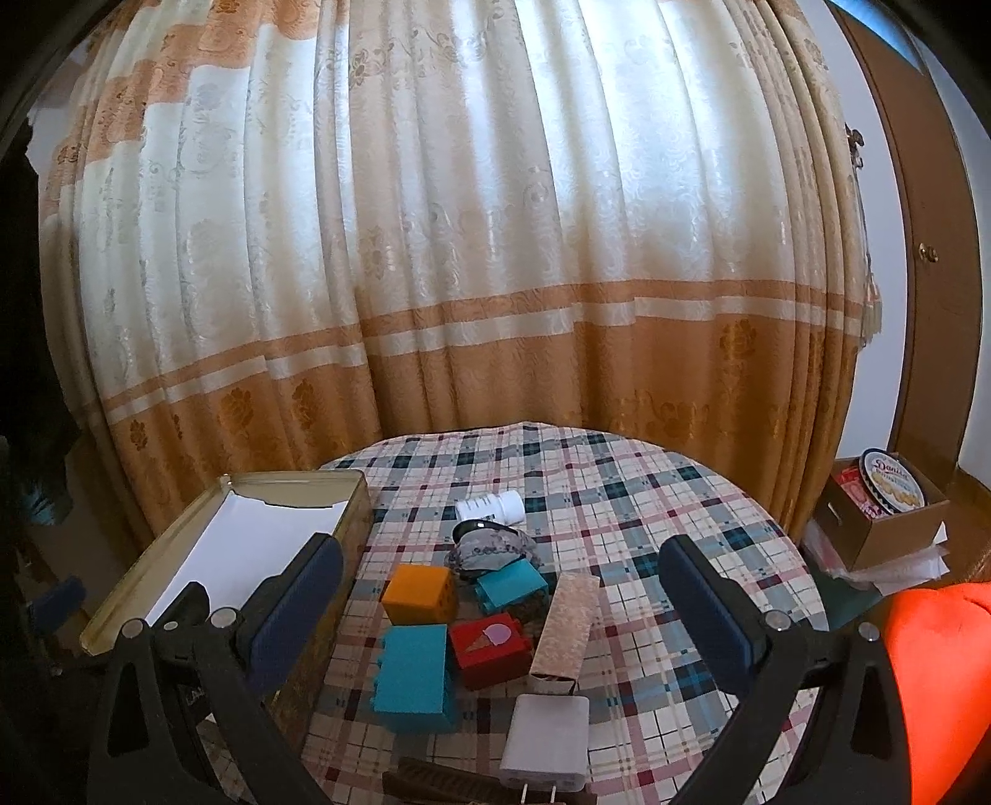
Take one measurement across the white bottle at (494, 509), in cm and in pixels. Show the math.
Real size ≈ 6.0 cm
Opposite edges: (456, 516), (524, 505)
Apparent size = √((524 - 456)² + (516 - 505)²) = 69 px
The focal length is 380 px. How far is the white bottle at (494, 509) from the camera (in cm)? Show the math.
Depth = focal length × real size / apparent size = 380 × 6.0 / 69 = 33.0 cm
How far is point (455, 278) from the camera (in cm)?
50.3
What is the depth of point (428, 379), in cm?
57.0
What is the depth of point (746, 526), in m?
0.269
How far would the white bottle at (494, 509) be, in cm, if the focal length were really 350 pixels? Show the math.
Depth = focal length × real size / apparent size = 350 × 6.0 / 69 = 30.4 cm
